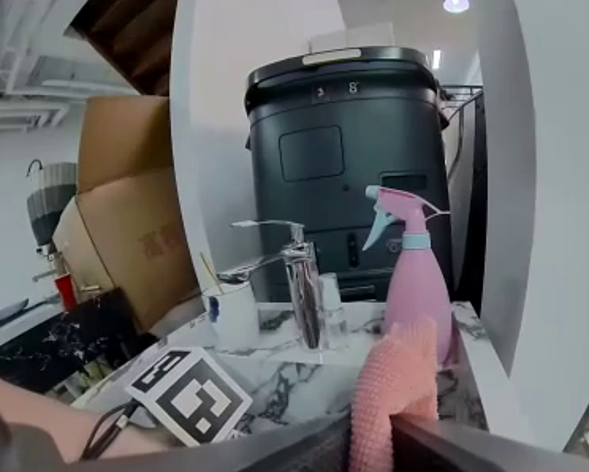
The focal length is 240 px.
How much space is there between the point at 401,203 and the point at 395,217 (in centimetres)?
1.7

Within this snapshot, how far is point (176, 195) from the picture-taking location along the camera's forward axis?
3.000 feet

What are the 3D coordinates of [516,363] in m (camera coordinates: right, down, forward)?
(0.343, 0.190, 0.230)

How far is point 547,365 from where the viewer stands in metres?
0.20

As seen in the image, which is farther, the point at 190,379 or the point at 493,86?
the point at 493,86

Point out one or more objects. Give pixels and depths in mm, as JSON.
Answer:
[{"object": "black bin", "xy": [345, 151], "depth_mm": 577}, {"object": "cloth", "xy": [382, 404], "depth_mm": 76}]

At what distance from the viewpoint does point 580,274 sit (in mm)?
179

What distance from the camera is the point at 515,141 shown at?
26.5 cm

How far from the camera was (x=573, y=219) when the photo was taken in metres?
0.18

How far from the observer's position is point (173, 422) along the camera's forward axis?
0.14 metres

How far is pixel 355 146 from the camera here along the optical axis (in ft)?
1.87

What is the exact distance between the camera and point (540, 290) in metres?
0.21

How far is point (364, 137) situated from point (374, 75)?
15.7 cm

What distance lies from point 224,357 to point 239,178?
0.68m

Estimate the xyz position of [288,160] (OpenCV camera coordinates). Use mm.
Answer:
(-18, -189, 627)

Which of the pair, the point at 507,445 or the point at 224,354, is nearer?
the point at 507,445

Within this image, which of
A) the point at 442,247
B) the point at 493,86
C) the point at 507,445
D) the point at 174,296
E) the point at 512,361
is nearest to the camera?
the point at 507,445

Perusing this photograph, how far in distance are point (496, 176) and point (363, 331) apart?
1.285ft
